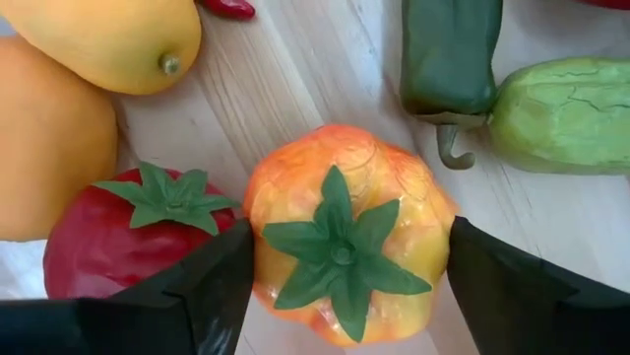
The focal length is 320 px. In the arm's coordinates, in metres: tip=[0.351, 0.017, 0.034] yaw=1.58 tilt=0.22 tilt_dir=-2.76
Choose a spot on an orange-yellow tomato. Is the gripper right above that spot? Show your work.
Orange-yellow tomato: pixel (345, 232)
Going straight down, the gripper lands at: (351, 234)
Offset right in the image ≈ -0.002 m
Offset up in the image ≈ 0.007 m
Image right, in the arm's axes = (cos(yaw), sin(yaw)) = (cos(1.58), sin(1.58)) = (-0.009, 1.000)
Image up, in the arm's axes = (-sin(yaw), cos(yaw)) = (-1.000, -0.009)
Move = offset right × image right + offset up × image up = -0.002 × (-0.009, 1.000) + 0.007 × (-1.000, -0.009) = (-0.007, -0.002) m
New position = tip + move = (0.351, 0.017) + (-0.007, -0.002) = (0.344, 0.015) m
Distance to move = √((-0.007)² + (-0.002)²) = 0.007 m
Lined up (within 0.02 m)? 0.007 < 0.02, so yes
